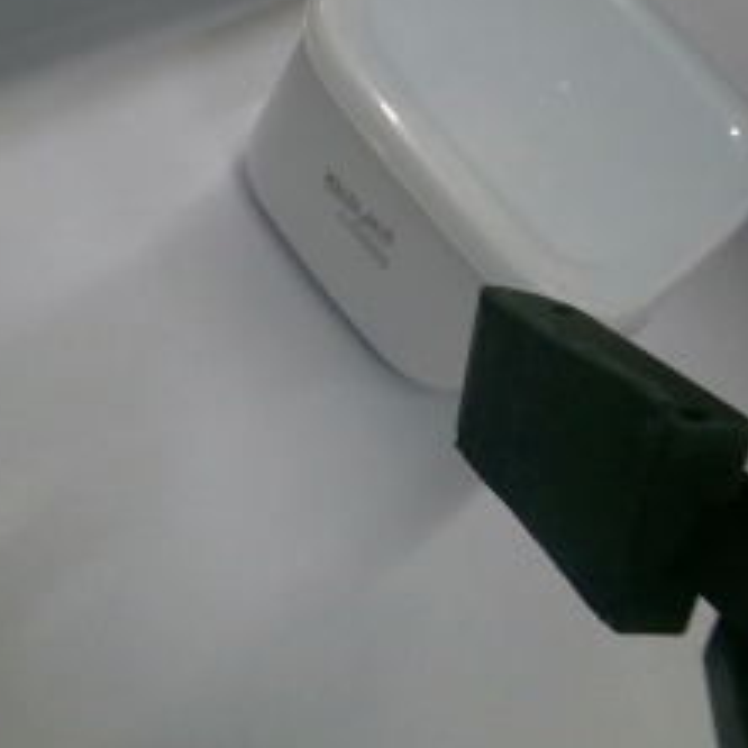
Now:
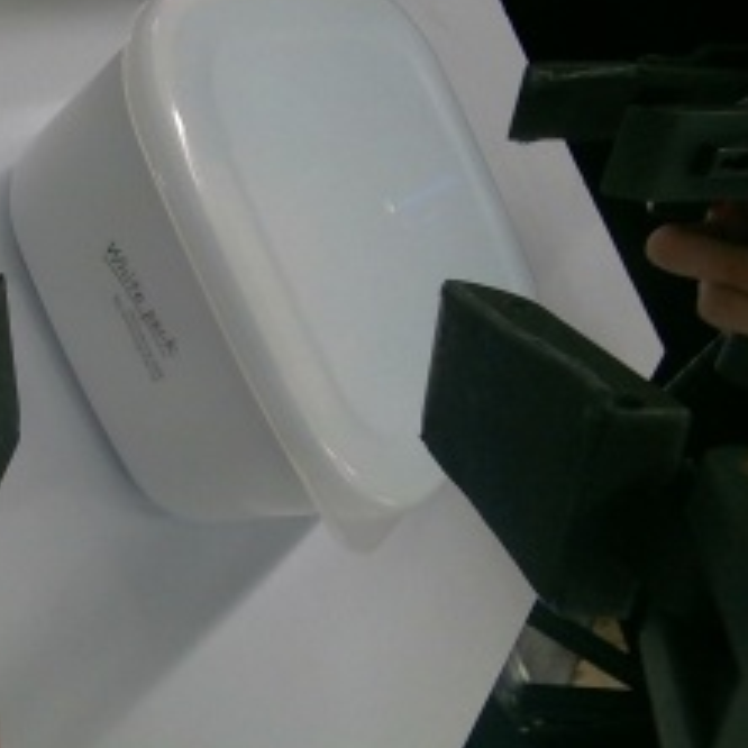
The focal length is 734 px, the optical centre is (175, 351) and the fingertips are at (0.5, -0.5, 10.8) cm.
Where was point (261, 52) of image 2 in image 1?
out of view
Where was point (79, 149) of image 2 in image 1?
[289, 112]
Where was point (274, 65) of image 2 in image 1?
[429, 4]
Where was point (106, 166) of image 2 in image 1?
[310, 116]
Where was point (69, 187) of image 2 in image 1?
[287, 141]
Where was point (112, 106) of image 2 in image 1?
[306, 76]
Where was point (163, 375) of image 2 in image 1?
[389, 262]
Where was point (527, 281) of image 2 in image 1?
[746, 114]
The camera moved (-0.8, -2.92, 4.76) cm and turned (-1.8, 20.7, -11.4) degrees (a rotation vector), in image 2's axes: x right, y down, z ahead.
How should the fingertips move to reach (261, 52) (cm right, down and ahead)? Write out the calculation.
In image 1: out of view, so can't triangulate
Estimated depth ≈ 14.8 cm
Right of the camera = (x - centre x) · depth / focal length = (261 - 175) · 14.8 / 734 = 1.7 cm
Down from the camera = (y - centre y) · depth / focal length = (52 - 351) · 14.8 / 734 = -6.0 cm
Offset = (right, down, depth) - fingertips = (1.7, -6.0, 14.8) - (0.5, -0.5, 10.8) = (1.2, -5.5, 4.0) cm
Would the fingertips close on that exact spot? no
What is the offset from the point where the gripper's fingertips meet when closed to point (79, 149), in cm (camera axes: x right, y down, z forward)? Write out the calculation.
In image 1: (289, 112)
Lens distortion: small
Corrected for the turn = (289, 112) rotated by (1.8, -20.7, 11.4) degrees = (71, 88)
Shift in y = 88 - 149 = -61 px
Pixels from centre = 88 - 351 = -263 px
Depth = (focal length · move down - pixels from centre · move ahead) / shift = (734 · (-2.92) - (-263) · 4.76) / (-61) = (-2143.28 - (-1251.88)) / (-61) = -891.4 / (-61) = 14.6 cm
Right of the camera = (x - centre x) · depth / focal length = (79 - 175) · 14.6 / 734 = -1.9 cm
Down from the camera = (y - centre y) · depth / focal length = (149 - 351) · 14.6 / 734 = -4.0 cm
Offset = (right, down, depth) - fingertips = (-1.9, -4.0, 14.6) - (0.5, -0.5, 10.8) = (-2.4, -3.5, 3.8) cm
Would the fingertips close on that exact spot? no
